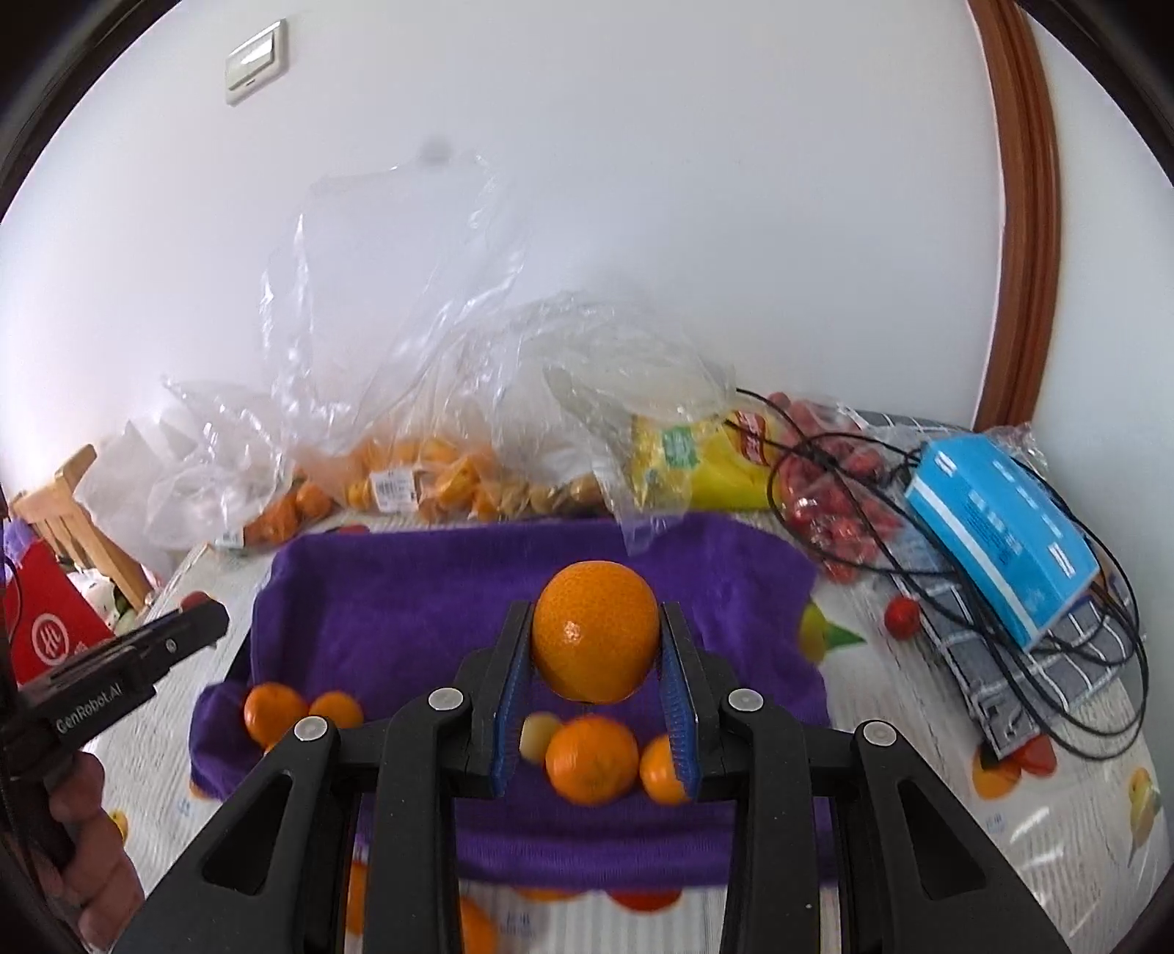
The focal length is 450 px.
<question>From the camera's view, does putting your hand on the right side of the small red fruit located at (902, 614) and pushing move the small red fruit located at (902, 614) toward the orange located at (596, 617)?</question>
<answer>yes</answer>
<question>Supposing the image were spun a quarter turn twice, would the orange located at (596, 617) lie to the right or left of the small red fruit located at (902, 614)?</question>
<answer>right</answer>
